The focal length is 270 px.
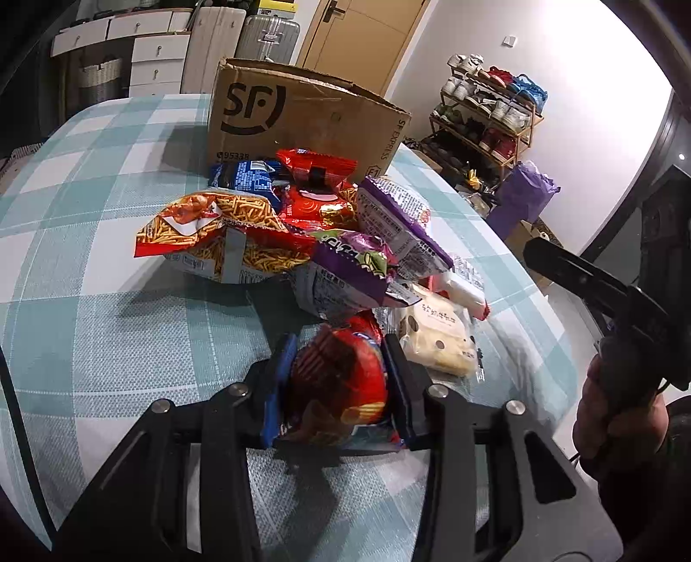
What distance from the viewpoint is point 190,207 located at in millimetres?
100

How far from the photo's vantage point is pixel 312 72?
0.282 metres

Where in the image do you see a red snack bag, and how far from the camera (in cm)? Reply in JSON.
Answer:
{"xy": [341, 385], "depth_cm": 8.2}

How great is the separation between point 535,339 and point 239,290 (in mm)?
304

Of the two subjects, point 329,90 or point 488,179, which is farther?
point 488,179

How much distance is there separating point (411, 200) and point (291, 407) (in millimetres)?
184

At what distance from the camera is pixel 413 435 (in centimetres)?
6.1

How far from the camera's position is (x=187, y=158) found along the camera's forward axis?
229 millimetres

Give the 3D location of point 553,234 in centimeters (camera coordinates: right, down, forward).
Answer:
(128.4, -21.5, 119.9)

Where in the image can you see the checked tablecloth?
[87, 216]

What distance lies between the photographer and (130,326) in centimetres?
11.1

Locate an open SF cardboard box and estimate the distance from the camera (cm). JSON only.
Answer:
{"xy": [302, 117], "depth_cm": 19.6}

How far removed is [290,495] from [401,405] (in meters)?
0.076

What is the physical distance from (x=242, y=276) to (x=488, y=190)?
1.323 m

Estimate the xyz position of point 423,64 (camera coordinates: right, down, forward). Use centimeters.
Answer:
(77.0, -186.6, 178.1)

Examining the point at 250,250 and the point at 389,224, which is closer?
the point at 250,250

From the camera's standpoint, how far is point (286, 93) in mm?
175

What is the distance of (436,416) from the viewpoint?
0.216 ft

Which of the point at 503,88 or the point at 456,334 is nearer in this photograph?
the point at 456,334

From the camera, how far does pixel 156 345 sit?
0.112 metres
